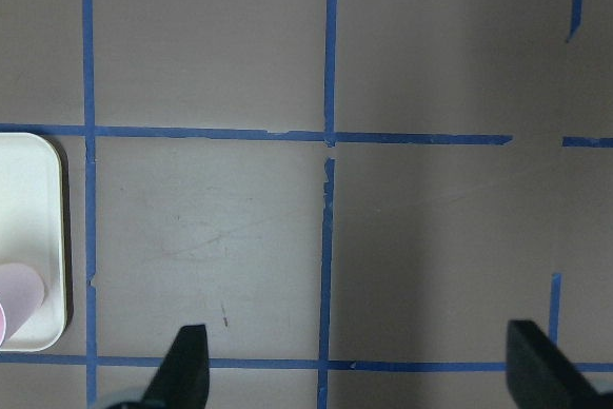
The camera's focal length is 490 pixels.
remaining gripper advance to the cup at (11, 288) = 27.1 centimeters
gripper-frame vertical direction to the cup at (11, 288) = down
